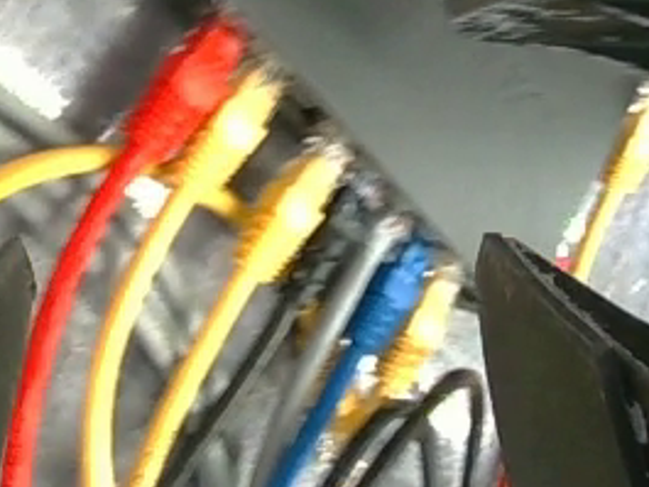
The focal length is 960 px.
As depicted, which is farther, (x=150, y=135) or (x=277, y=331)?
(x=277, y=331)

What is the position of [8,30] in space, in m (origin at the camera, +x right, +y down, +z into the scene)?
(-0.066, -0.044, 0.194)

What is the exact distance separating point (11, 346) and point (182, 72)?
3.24 inches

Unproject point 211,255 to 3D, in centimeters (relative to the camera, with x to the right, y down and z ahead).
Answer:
(-2.8, 0.3, 24.0)

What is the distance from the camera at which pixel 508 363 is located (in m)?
0.137

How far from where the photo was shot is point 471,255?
0.266m

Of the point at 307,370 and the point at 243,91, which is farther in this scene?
the point at 307,370

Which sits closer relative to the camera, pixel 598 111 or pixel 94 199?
pixel 94 199

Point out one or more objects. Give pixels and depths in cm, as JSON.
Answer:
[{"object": "blue plug", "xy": [383, 304], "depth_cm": 25.8}, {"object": "switch", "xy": [407, 15], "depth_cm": 23.3}, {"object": "red plug", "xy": [180, 94], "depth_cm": 20.2}]

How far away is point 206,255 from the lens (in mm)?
240

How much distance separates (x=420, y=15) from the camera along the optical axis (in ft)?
0.775

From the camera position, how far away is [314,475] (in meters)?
0.273

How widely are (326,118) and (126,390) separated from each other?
8.0 centimetres

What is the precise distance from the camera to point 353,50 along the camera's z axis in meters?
0.223

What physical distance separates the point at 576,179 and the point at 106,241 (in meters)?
0.147

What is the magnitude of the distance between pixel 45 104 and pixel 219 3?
1.71 inches

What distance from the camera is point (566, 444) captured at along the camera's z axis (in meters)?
0.112

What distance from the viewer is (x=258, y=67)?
214mm
